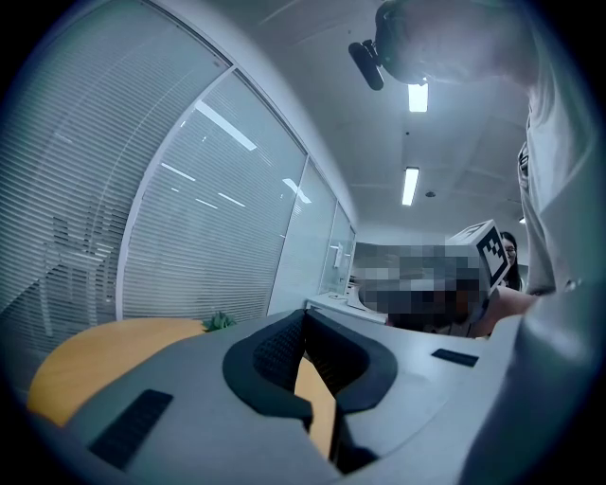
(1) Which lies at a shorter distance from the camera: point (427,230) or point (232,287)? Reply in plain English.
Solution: Comparing how far point (427,230) and point (232,287) are from the camera, the nearer is point (232,287).
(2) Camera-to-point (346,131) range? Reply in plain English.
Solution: Seen from the camera, point (346,131) lies at a depth of 2.28 meters.
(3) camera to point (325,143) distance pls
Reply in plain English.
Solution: The camera's distance to point (325,143) comes out to 2.03 meters.
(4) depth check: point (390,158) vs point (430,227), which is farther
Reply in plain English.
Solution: From the camera's viewpoint, the farther of point (390,158) and point (430,227) is point (430,227).
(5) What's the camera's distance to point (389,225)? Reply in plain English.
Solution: The z-distance from the camera to point (389,225) is 4.06 meters.
